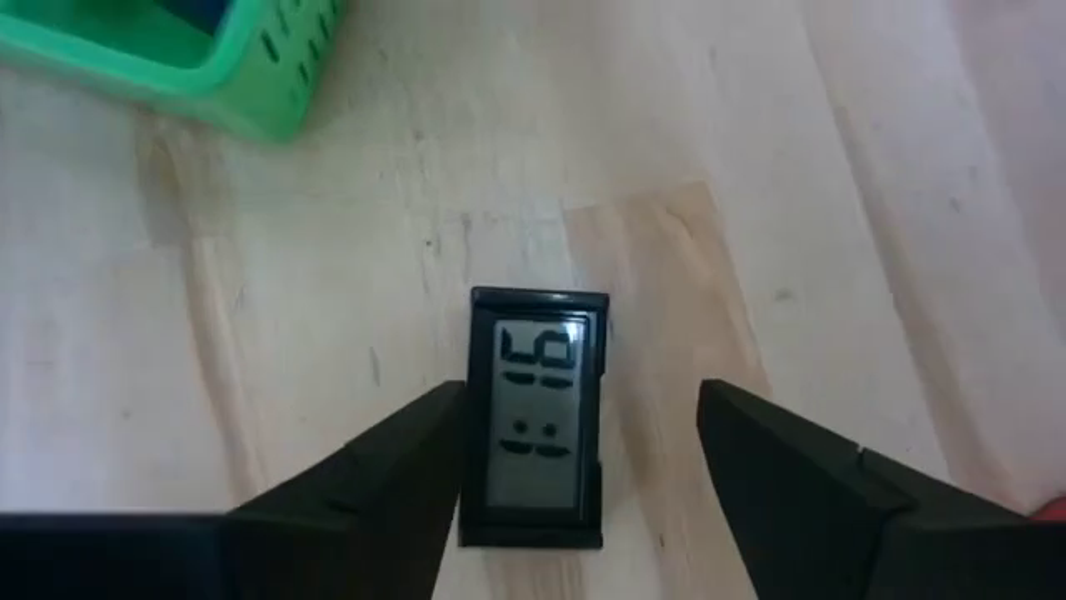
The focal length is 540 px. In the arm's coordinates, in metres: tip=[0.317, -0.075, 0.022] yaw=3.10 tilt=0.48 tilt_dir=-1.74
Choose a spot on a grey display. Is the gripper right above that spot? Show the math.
Grey display: at (537, 415)
Where the gripper would land: (579, 397)
Error right in the image: about -0.009 m
Error up in the image: about -0.003 m
Image right, in the arm's axes = (cos(yaw), sin(yaw)) = (cos(3.10), sin(3.10)) = (-0.999, 0.042)
Image up, in the arm's axes = (-sin(yaw), cos(yaw)) = (-0.042, -0.999)
Move = error right * image right + error up * image up = -0.009 * (-0.999, 0.042) + (-0.003) * (-0.042, -0.999) = (0.009, 0.003) m
Target = tip + move = (0.317, -0.075) + (0.009, 0.003) = (0.326, -0.072) m
Length of the move = sqrt(0.009^2 + 0.003^2) = 0.009 m
Lined up (within 0.02 m)? 0.009 < 0.02, so yes
